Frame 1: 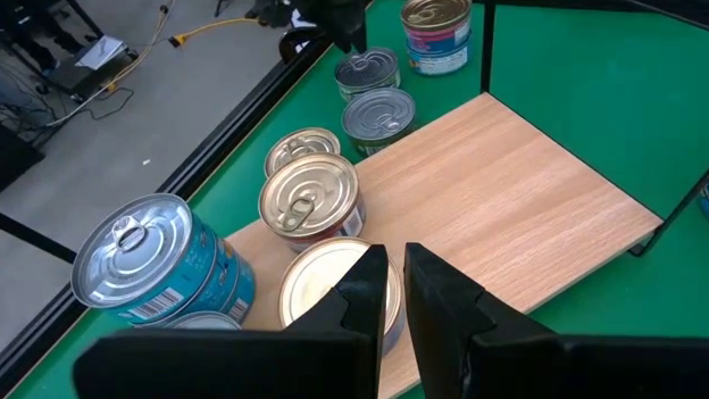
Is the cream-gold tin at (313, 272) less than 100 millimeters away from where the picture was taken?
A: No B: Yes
A
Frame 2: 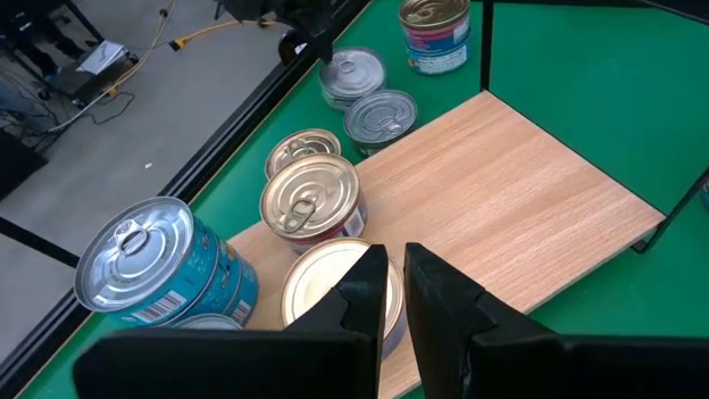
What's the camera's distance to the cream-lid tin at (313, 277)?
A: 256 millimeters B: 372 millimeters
A
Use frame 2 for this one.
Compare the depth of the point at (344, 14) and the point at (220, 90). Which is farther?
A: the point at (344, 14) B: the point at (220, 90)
B
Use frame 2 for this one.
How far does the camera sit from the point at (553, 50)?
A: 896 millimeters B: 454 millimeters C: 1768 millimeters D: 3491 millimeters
B
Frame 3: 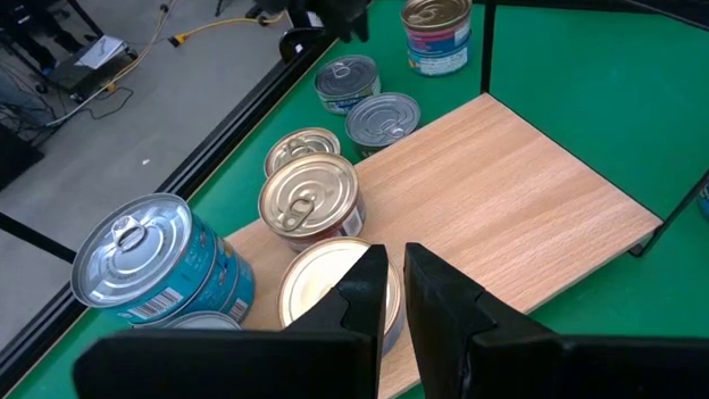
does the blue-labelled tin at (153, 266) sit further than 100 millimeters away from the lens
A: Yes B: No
A
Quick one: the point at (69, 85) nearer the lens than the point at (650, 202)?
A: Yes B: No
B
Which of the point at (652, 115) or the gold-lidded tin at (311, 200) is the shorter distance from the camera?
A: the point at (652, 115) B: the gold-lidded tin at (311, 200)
B
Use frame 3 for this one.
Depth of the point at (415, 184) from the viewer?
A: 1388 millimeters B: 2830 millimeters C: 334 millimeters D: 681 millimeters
C
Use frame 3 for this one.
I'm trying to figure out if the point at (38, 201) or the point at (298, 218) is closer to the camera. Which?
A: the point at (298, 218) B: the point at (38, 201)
A
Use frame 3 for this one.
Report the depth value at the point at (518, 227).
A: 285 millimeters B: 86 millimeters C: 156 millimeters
A
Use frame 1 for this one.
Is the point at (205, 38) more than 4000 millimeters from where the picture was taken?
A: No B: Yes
A
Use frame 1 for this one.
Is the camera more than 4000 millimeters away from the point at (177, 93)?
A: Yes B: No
B
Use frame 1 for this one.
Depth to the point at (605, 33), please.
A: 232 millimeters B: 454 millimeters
B
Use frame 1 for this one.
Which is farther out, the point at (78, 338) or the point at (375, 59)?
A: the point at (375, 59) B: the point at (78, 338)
A
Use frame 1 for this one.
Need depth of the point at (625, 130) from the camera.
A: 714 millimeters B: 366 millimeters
B
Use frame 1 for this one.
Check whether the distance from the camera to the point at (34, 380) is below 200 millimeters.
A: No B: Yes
A
